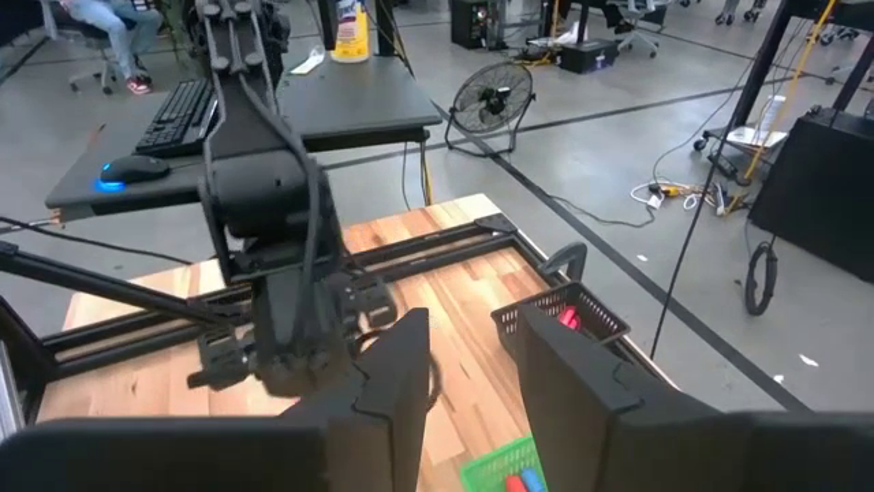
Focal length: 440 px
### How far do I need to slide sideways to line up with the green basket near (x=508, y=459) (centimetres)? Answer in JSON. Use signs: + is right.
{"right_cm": 6.9}

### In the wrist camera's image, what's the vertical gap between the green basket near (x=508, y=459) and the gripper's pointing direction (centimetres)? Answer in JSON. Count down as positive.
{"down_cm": 31.7}

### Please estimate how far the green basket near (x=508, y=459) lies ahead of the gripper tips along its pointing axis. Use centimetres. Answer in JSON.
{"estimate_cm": 26.2}

